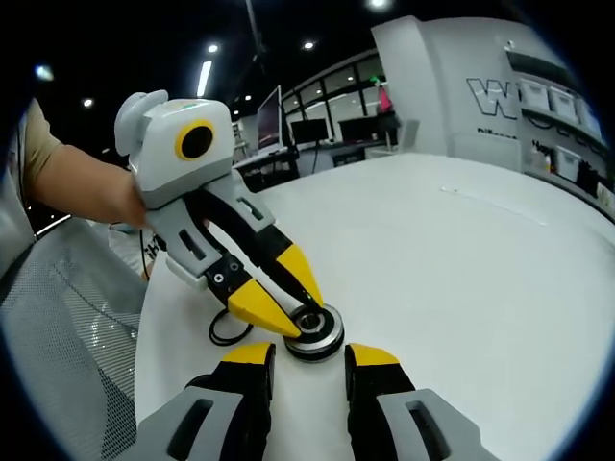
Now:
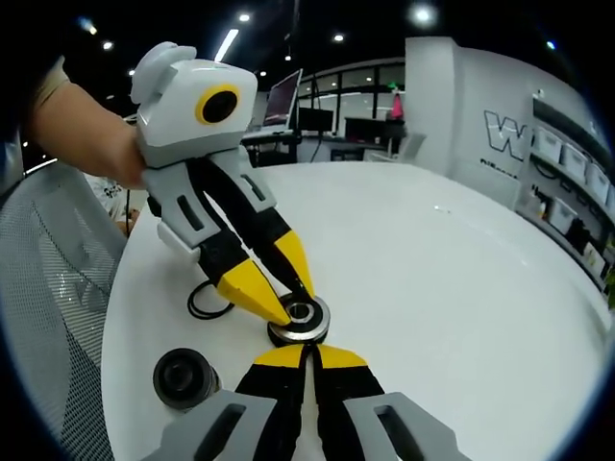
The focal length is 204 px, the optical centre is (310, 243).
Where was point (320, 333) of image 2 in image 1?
[334, 340]
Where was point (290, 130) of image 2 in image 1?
[285, 147]
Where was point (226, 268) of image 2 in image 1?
[230, 291]
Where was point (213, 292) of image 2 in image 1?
[232, 317]
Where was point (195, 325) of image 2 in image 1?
[217, 351]
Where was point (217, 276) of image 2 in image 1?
[225, 300]
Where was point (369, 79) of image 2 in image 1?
[350, 78]
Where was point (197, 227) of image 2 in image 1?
[200, 256]
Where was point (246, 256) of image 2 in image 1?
[249, 277]
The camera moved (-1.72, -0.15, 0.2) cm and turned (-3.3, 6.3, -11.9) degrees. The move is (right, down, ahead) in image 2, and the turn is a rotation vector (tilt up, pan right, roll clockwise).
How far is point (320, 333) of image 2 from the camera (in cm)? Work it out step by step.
In image 1: (334, 340)
Lens distortion: too large to triangulate
Depth by eye ≈ 11.8 cm
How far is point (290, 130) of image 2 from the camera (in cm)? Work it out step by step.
In image 1: (285, 147)
Lens distortion: too large to triangulate
Depth by eye ≈ 60.3 cm
